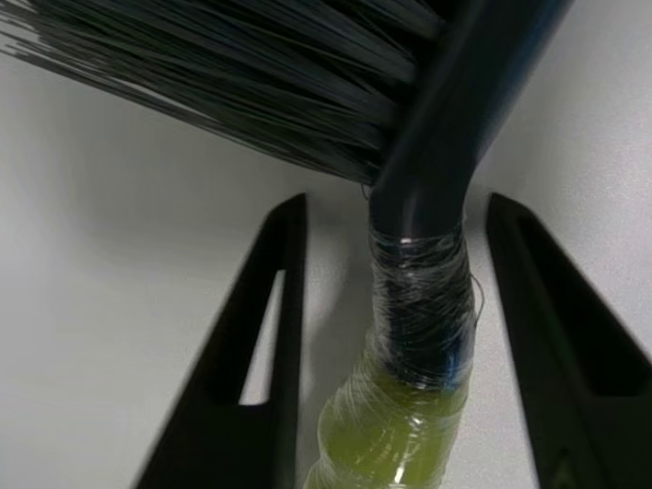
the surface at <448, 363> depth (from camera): 10.7 centimeters.
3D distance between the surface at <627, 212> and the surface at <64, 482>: 15.9 centimeters.
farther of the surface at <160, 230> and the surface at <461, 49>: The surface at <160, 230>.
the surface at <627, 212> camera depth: 12.4 centimeters.
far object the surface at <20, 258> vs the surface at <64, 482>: The surface at <64, 482>.
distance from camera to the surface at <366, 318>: 13.8 centimeters.
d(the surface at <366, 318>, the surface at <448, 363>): 3.4 centimeters.
